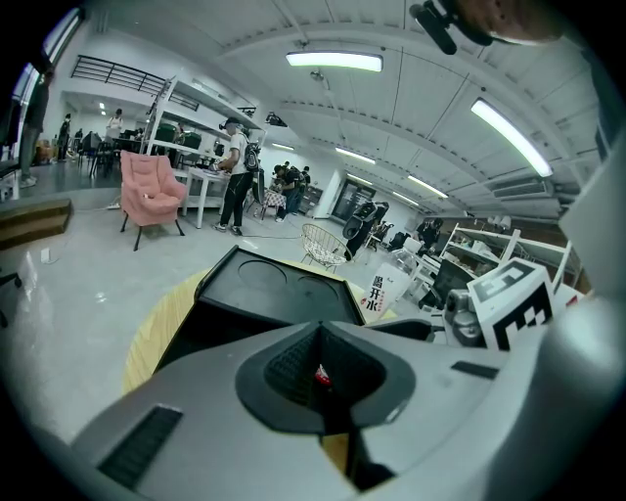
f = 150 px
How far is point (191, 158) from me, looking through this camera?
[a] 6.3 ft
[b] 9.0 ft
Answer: [b]
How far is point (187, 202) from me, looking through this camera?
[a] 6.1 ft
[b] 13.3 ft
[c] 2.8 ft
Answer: [a]
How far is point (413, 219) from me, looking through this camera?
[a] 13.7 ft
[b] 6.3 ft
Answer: [a]
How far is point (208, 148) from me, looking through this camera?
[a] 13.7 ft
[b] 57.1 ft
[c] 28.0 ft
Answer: [a]
